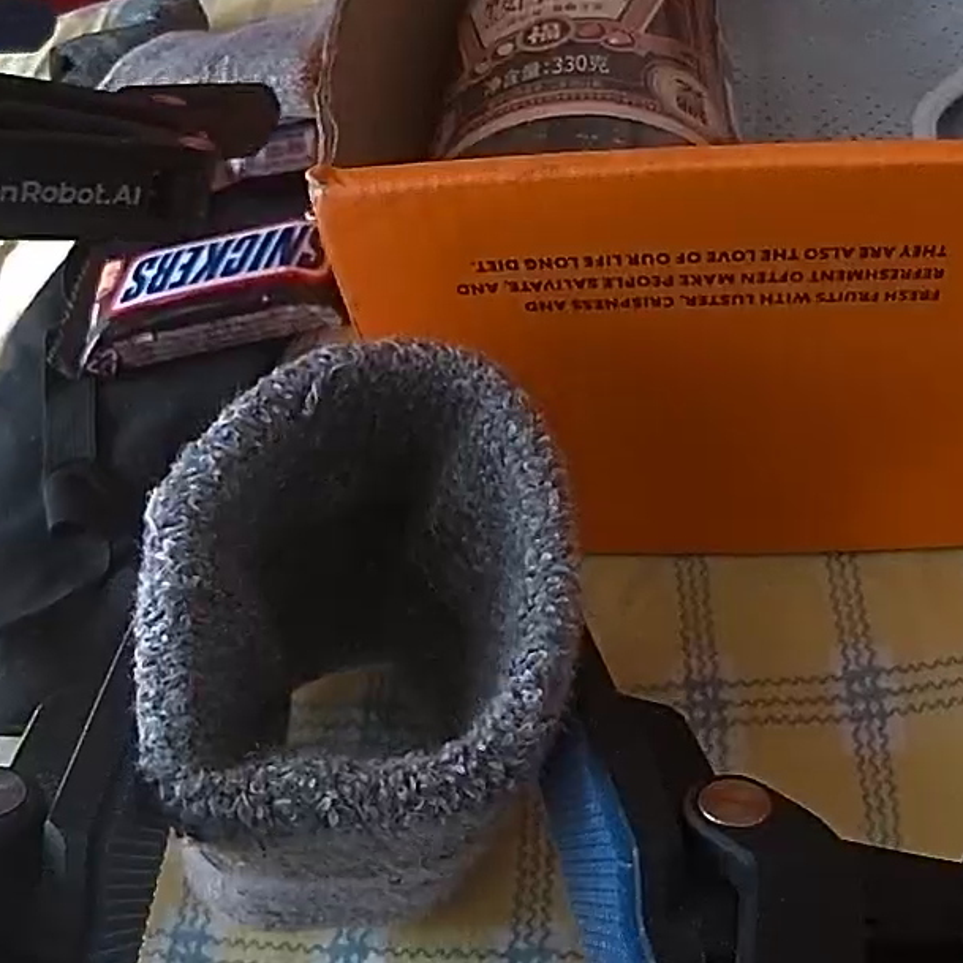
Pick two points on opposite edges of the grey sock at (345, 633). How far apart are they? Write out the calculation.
True size ≈ 4.5 cm
Edges: (135, 642), (579, 625)
Size in pixels = sqrt((579 - 135)^2 + (642 - 625)^2) = 444 px
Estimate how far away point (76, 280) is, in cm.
26.2
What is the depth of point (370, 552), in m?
0.120
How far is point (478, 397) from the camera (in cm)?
10.6
